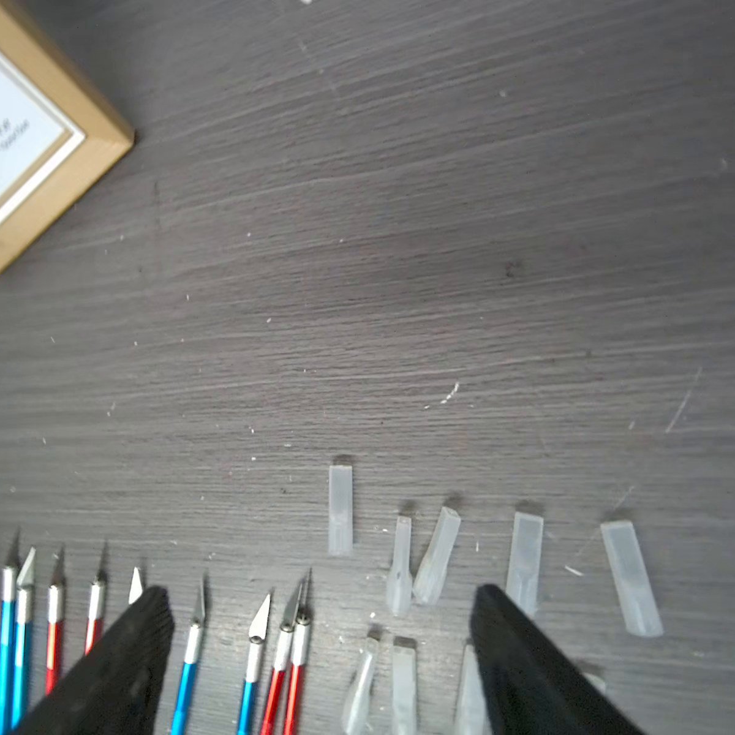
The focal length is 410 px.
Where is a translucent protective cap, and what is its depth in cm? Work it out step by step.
Location: (433, 568)
Edges: (422, 604), (453, 510)
Size in pixels = √((453 - 422)² + (604 - 510)²) = 99 px
Physical size ≈ 4.9 cm
Distance = focal length · physical size / size in pixels = 410 · 4.9 / 99 = 20.3 cm
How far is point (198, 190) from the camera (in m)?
0.24
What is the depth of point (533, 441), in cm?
19.0
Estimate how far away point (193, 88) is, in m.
0.25
